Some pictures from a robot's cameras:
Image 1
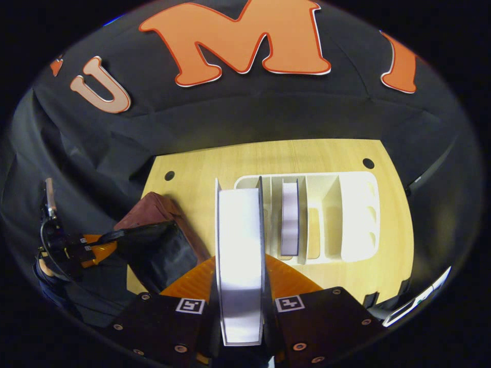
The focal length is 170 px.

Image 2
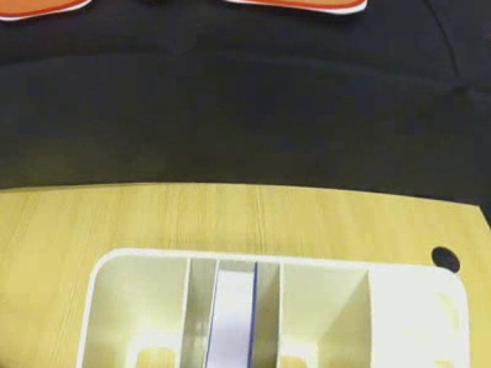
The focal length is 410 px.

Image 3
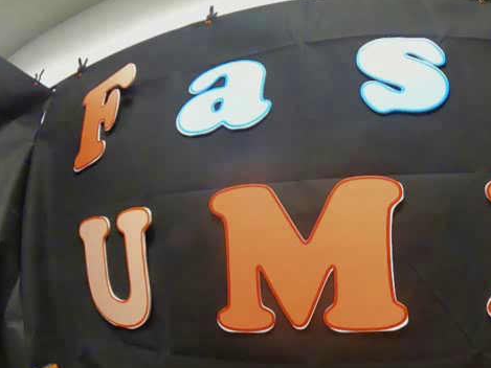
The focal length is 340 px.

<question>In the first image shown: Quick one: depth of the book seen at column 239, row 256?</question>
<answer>105 mm, roughly.</answer>
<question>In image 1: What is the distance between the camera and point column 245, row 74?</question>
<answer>Close to 290 mm.</answer>
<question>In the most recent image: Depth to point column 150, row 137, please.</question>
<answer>I'd say 769 mm.</answer>
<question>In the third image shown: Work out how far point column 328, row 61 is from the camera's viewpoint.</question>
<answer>Point column 328, row 61 sits about 677 mm away.</answer>
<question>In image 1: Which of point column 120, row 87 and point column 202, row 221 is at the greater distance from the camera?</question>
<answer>Point column 202, row 221 is more distant.</answer>
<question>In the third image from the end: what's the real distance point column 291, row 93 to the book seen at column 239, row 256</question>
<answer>~415 mm</answer>
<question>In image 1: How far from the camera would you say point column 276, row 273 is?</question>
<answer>Close to 101 mm.</answer>
